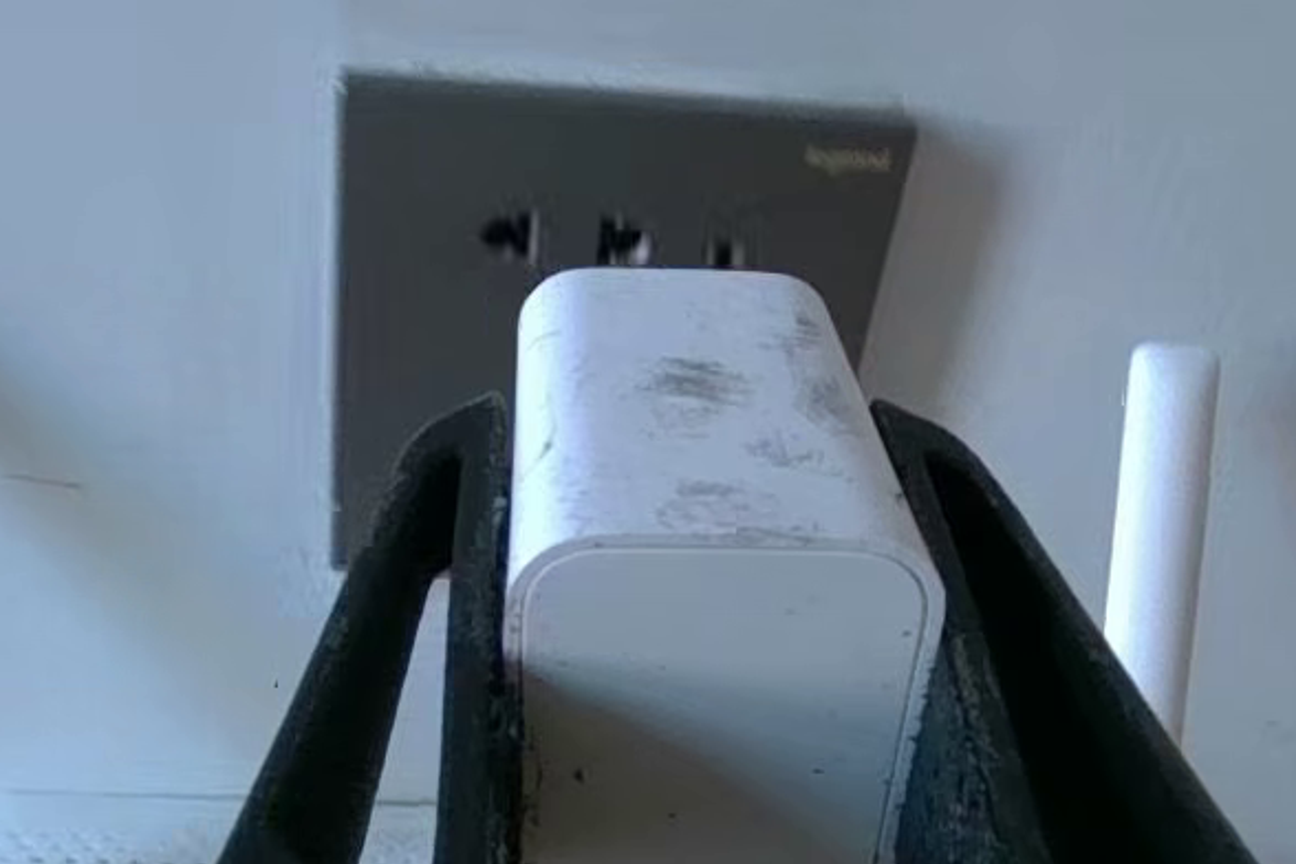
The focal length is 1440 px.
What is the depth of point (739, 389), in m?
0.112
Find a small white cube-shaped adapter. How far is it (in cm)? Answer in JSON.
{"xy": [721, 629], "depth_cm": 9.7}
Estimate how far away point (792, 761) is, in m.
0.103
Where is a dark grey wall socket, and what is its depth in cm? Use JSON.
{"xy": [505, 181], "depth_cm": 23.1}
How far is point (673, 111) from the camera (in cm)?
22.8
